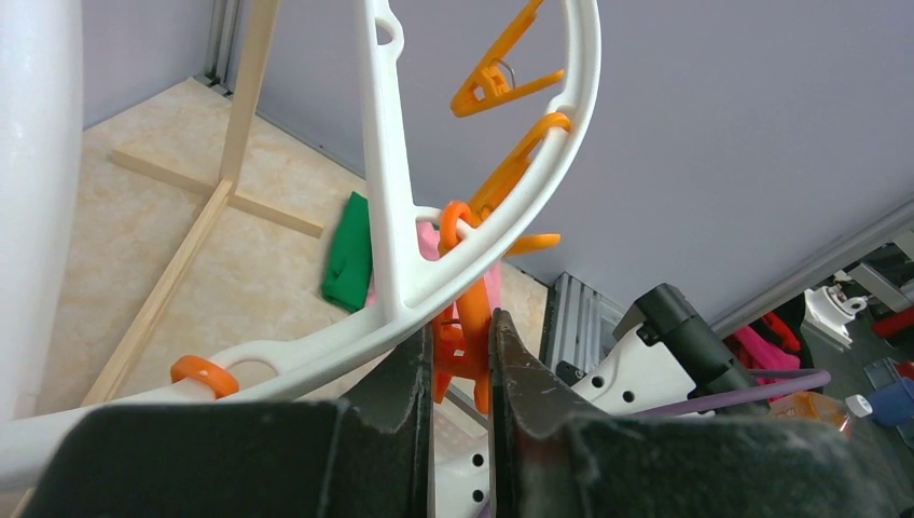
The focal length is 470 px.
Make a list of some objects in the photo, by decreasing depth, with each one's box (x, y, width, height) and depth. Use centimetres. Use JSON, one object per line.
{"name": "red cloth", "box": [762, 312, 40, 41], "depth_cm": 89.5}
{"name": "green cloth", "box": [321, 192, 51, 120], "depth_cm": 62.1}
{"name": "wooden stand", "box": [82, 0, 240, 406], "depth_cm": 58.8}

